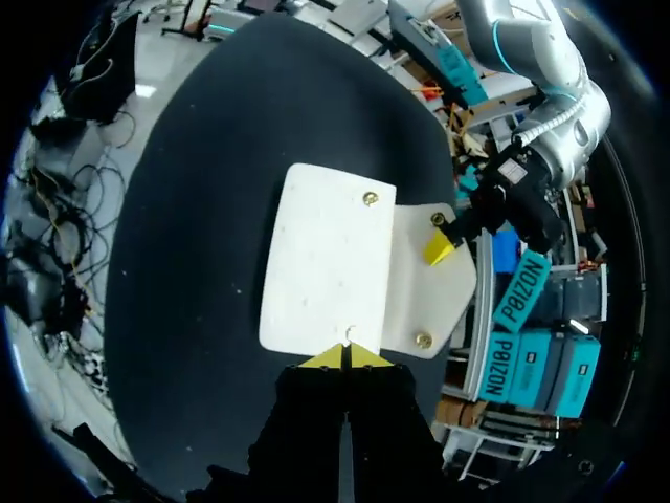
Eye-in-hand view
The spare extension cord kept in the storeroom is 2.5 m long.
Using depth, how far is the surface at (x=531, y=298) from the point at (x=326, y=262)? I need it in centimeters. Somewhere around 92.6 cm.
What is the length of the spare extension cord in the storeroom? The spare extension cord is 2.5 m long.
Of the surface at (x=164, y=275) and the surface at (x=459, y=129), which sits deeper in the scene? I'd go with the surface at (x=459, y=129).
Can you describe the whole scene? A fisheye camera looks down on a dark tabletop holding two flat white pieces with brass-coloured hardware. A black gripper with yellow tips reaches in from the bottom, while a silver robot arm with another gripper reaches in from the right. Cluttered shelves with teal boxes stand to the right, and cables and dark equipment lie to the left.
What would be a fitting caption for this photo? A fisheye view of a robot workspace shows yellow-tipped grippers around white plates on a dark table.
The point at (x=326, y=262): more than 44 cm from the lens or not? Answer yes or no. No
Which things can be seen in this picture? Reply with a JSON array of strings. ["dark tabletop", "white plates", "brass-coloured hardware", "black gripper with yellow tips", "silver robot arm", "teal boxes", "shelves", "cables"]
